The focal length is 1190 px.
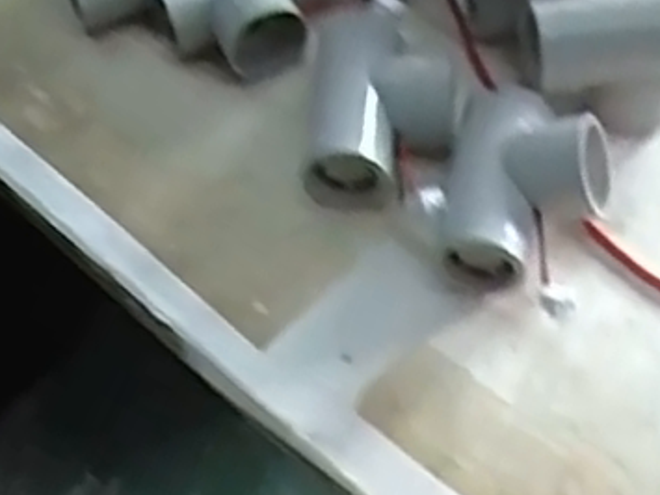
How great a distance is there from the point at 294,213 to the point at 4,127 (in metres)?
0.13

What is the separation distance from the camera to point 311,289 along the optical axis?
1.425 feet

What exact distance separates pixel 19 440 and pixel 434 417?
941 millimetres

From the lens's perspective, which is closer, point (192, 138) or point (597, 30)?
point (597, 30)

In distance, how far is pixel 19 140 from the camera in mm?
483

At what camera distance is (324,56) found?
1.541 feet

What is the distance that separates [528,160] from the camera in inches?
16.49

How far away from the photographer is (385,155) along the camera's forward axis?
0.44 m

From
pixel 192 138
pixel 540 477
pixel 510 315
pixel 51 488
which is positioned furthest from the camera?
pixel 51 488

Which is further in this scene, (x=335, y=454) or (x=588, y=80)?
(x=588, y=80)

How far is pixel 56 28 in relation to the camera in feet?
1.73

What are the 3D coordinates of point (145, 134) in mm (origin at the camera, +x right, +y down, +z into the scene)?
(-74, -46, 486)

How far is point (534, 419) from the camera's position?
394mm

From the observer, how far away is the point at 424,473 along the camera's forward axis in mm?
383

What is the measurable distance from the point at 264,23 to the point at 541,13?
0.408 feet

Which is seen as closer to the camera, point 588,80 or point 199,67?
point 588,80

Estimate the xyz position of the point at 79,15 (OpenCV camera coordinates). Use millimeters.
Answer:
(-109, -100, 521)

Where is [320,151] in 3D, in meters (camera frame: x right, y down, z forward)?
(-0.003, -0.035, 0.436)

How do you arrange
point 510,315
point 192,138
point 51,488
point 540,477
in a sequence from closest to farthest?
point 540,477 → point 510,315 → point 192,138 → point 51,488

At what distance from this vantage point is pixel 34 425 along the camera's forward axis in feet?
4.13

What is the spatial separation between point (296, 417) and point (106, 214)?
0.378 ft

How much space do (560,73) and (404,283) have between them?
0.324 feet

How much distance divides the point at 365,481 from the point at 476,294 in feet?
0.26
